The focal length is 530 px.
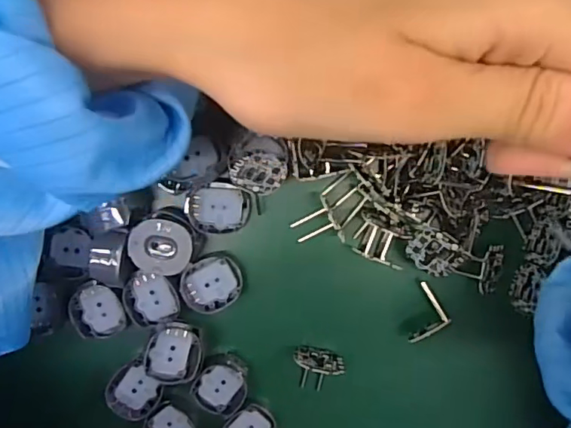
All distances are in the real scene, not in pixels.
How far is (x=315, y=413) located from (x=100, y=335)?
0.130 meters

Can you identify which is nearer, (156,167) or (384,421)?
(156,167)

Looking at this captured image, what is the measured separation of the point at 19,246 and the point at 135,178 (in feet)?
0.310

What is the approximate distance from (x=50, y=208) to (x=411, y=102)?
0.135 metres

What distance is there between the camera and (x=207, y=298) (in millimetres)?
254

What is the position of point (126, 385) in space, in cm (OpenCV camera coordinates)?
(-7.8, 8.4, 26.1)

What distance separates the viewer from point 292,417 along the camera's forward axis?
0.302 metres

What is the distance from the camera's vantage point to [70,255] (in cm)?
25.3

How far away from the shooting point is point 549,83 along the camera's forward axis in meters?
0.117

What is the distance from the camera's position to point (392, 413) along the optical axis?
312 mm

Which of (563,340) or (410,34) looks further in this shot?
(563,340)

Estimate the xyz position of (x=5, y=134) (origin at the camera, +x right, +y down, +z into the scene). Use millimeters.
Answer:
(-68, -19, 129)

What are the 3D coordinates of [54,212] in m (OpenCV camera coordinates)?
(-0.082, 0.000, 0.189)

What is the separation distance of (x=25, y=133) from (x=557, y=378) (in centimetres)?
17.8

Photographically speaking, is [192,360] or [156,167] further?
[192,360]

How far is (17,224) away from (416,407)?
24.0 centimetres

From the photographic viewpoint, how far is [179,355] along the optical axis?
0.247 m

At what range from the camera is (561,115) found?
0.383ft

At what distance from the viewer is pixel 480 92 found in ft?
0.378

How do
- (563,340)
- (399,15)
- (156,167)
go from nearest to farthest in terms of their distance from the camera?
(399,15)
(156,167)
(563,340)

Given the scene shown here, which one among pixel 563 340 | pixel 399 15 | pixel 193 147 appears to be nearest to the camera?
pixel 399 15

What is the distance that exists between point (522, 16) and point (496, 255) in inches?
6.35

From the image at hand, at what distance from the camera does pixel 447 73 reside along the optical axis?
0.369 ft
